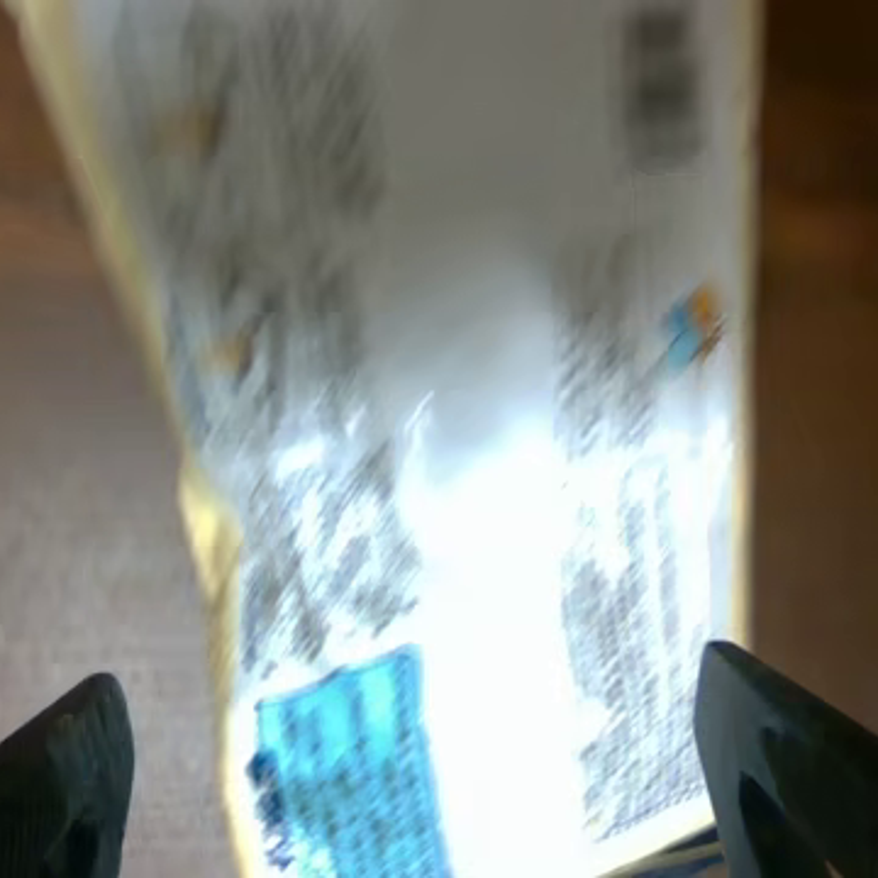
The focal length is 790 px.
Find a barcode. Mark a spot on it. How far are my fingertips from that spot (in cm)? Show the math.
Where the fingertips would meet: at (386, 726), depth: about 9.5 cm
Barcode: at (647, 74), depth: about 16.2 cm
Ahead = object depth - fingertip depth = 16.2 - 9.5 = 6.7 cm
Right of the fingertips: about 5.4 cm
Down from the fingertips: about -10.9 cm
Total distance = sqrt(ahead^2 + right^2 + down^2) = sqrt(6.7^2 + 5.4^2 + (-10.9)^2) = 13.9 cm
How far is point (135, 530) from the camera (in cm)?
17.1
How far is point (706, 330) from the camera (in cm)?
17.8
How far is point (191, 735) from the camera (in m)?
0.186
